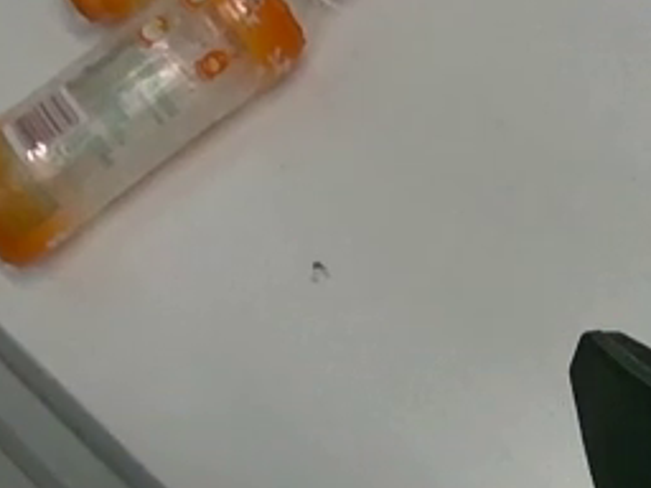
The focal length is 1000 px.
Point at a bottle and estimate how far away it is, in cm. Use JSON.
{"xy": [217, 39], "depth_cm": 44.1}
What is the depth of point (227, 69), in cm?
44.5
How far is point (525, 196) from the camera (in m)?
0.44
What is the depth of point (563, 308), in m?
0.42
